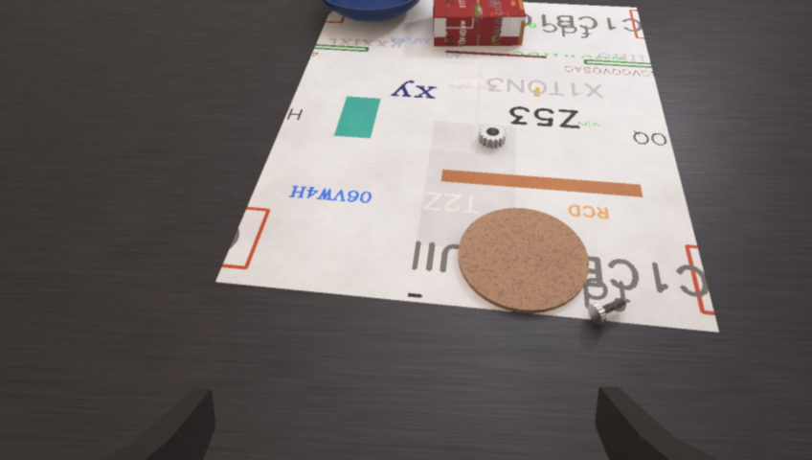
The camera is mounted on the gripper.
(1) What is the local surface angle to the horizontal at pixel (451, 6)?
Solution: 0 degrees
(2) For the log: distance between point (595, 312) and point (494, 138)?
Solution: 182 millimeters
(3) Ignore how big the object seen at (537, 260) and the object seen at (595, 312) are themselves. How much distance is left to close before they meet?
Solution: 12 millimeters
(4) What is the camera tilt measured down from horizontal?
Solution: 49 degrees
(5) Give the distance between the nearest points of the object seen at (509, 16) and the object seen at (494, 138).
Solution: 138 millimeters
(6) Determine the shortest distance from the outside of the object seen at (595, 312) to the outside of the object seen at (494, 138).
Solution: 171 millimeters
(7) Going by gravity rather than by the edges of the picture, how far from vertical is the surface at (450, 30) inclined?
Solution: 0 degrees
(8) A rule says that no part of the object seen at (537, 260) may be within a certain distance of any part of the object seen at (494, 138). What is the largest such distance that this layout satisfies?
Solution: 74 millimeters
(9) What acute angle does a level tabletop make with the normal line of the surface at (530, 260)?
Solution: 90 degrees
